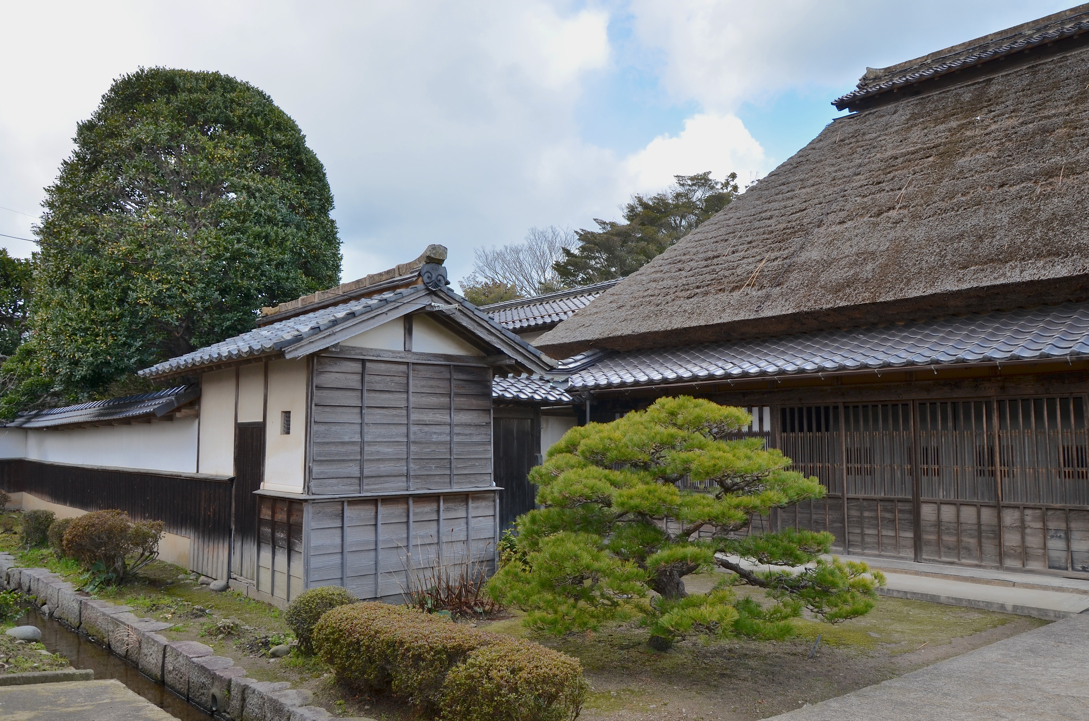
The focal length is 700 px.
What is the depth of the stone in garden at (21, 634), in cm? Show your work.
Edge pixels: (5, 632), (41, 632)
Real span ≈ 35.0 cm
Span in pixels = 41 − 5 = 36 px
Distance from the camera = focal length × real span ÷ span in pixels = 700 × 35.0 ÷ 36 = 680.6 cm
